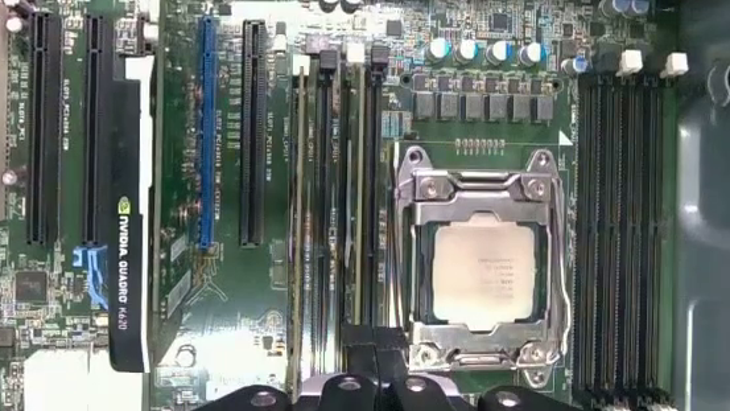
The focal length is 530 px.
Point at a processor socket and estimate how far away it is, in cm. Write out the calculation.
Pixel: (477, 238)
Edge pixels: (479, 368), (485, 170)
Size in the image = sqrt((485 - 479)^2 + (368 - 170)^2) = 198 px
Physical size ≈ 8.3 cm
Depth = focal length * physical size / size in the image = 530 * 8.3 / 198 = 22.2 cm
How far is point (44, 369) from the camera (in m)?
0.198
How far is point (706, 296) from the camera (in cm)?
21.6
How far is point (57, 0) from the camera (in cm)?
20.8
